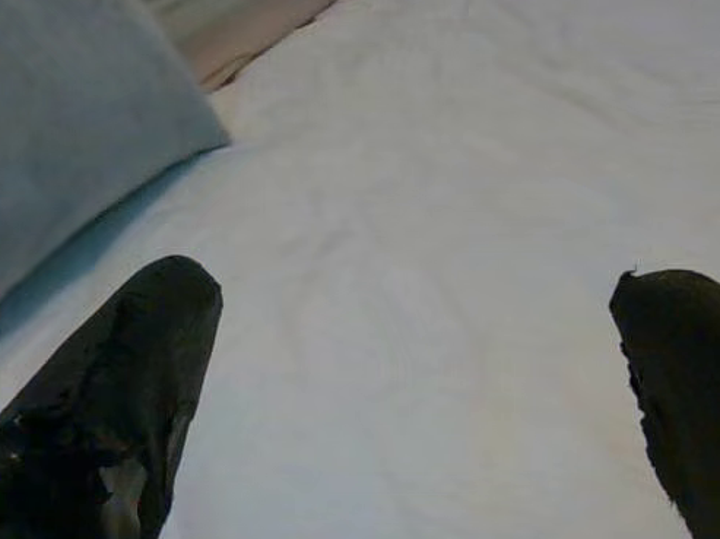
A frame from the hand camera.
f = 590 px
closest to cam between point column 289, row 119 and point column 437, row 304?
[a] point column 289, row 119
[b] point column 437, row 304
[b] point column 437, row 304
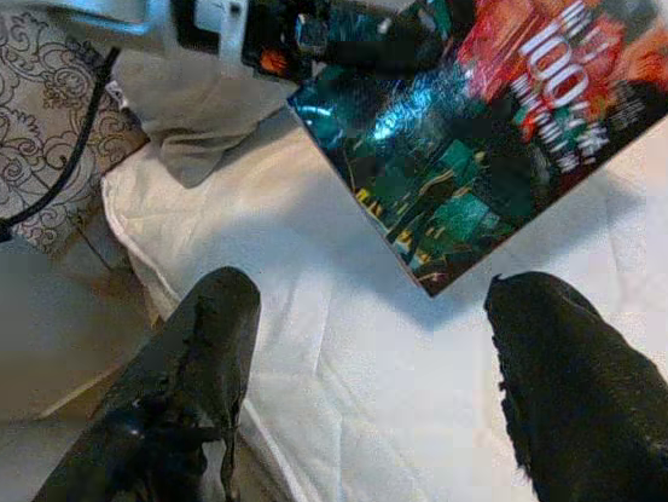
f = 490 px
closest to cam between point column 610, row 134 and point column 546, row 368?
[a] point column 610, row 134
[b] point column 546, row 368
[b] point column 546, row 368
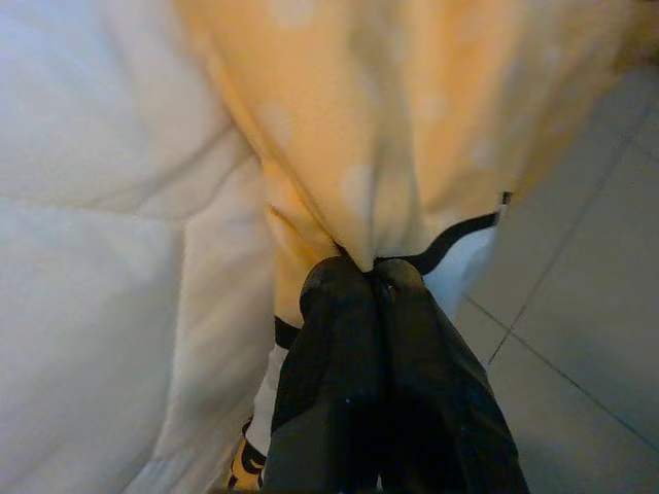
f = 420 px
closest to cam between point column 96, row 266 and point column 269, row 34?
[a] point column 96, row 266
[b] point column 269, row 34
[b] point column 269, row 34
